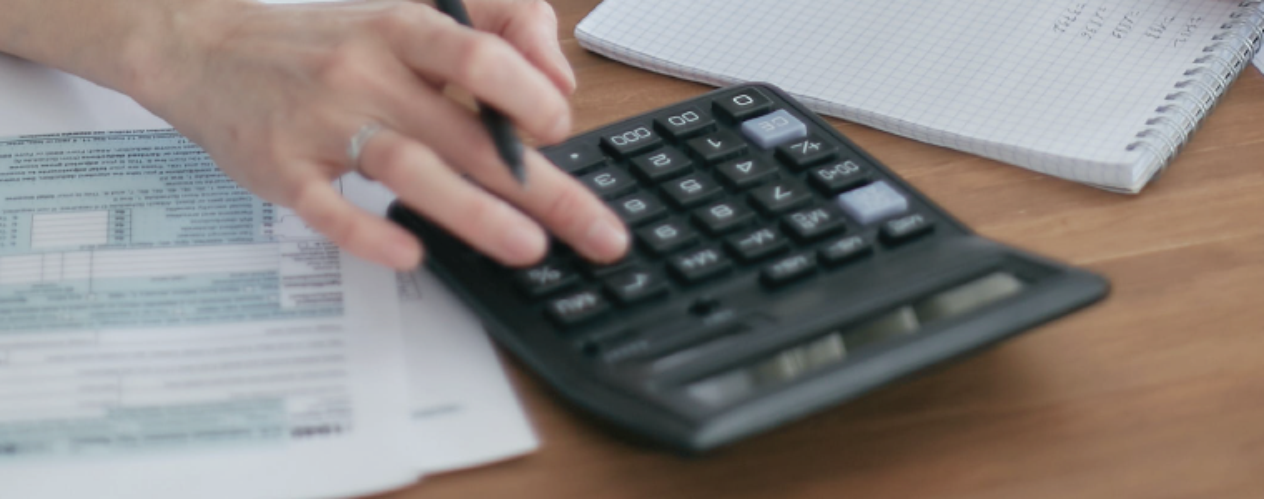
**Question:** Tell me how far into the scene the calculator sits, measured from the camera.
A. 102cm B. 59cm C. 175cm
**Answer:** B.

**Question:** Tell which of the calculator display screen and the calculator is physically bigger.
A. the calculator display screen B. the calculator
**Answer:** B.

